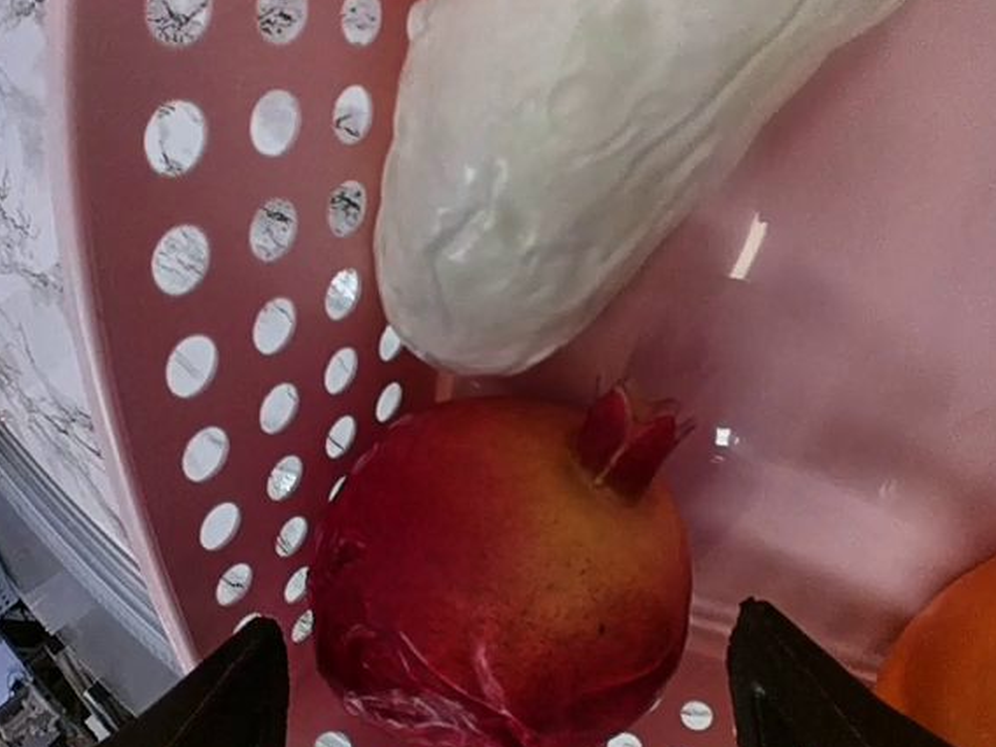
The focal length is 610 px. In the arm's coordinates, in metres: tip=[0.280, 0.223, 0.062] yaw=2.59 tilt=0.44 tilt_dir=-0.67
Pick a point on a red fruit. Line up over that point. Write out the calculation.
Red fruit: at (502, 570)
Spot straight below the gripper: (503, 651)
Error right in the picture ≈ 0.002 m
Error up in the picture ≈ 0.025 m
Picture right, in the arm's axes = (cos(yaw), sin(yaw)) = (cos(2.59), sin(2.59)) = (-0.852, 0.524)
Picture up, in the arm's axes = (-sin(yaw), cos(yaw)) = (-0.524, -0.852)
Move = error right × picture right + error up × picture up = 0.002 × (-0.852, 0.524) + 0.025 × (-0.524, -0.852) = (-0.015, -0.020) m
Goal = tip + move = (0.280, 0.223) + (-0.015, -0.020) = (0.265, 0.203) m
Distance to move = √((-0.015)² + (-0.020)²) = 0.025 m
Lined up before moving (within 0.02 m)? 0.025 ≥ 0.02, so no
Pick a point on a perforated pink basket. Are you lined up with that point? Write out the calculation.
Perforated pink basket: at (872, 358)
Spot straight below the gripper: (503, 651)
Error right in the picture ≈ 0.053 m
Error up in the picture ≈ 0.043 m
Picture right, in the arm's axes = (cos(yaw), sin(yaw)) = (cos(2.59), sin(2.59)) = (-0.852, 0.524)
Picture up, in the arm's axes = (-sin(yaw), cos(yaw)) = (-0.524, -0.852)
Move = error right × picture right + error up × picture up = 0.053 × (-0.852, 0.524) + 0.043 × (-0.524, -0.852) = (-0.068, -0.009) m
Goal = tip + move = (0.280, 0.223) + (-0.068, -0.009) = (0.212, 0.214) m
Distance to move = √((-0.068)² + (-0.009)²) = 0.069 m
Lined up (within 0.02 m)? 0.069 ≥ 0.02, so no
